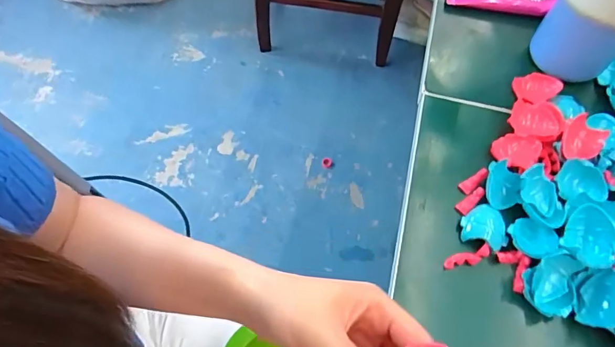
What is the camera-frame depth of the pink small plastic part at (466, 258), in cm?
33.8
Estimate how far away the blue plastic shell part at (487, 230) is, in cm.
34.9
